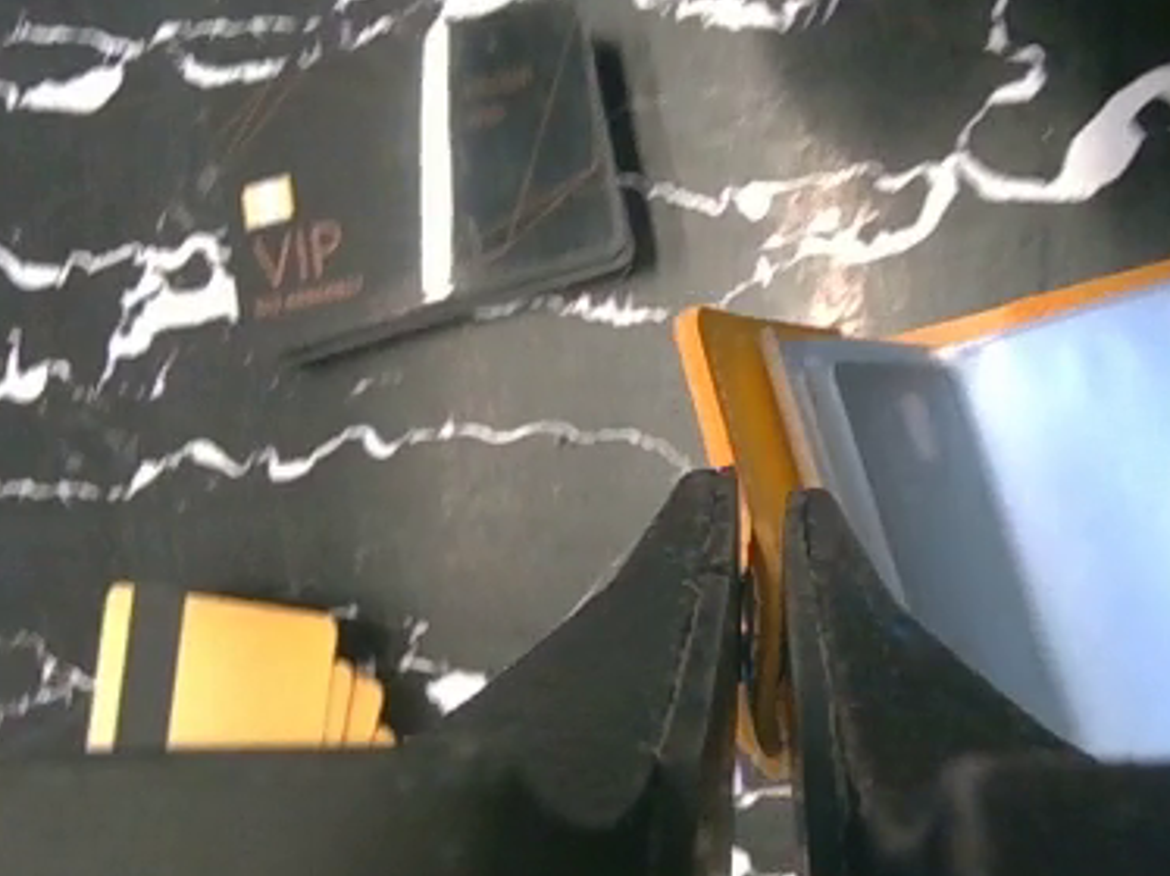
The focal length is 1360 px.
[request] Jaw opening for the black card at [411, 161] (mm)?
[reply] 60 mm.
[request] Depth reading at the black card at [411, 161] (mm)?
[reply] 279 mm.
